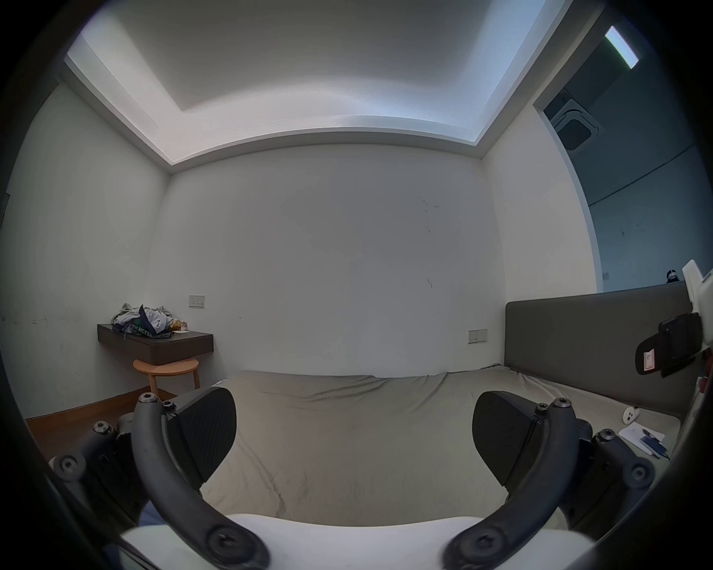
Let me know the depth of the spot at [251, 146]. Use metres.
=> 1.46
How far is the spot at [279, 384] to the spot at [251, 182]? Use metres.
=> 1.58
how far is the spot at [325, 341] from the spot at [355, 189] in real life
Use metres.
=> 1.14
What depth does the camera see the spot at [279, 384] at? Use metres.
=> 1.14
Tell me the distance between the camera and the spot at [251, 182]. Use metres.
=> 1.51
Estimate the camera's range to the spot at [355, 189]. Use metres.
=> 1.51
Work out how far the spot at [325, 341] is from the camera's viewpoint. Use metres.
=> 1.38
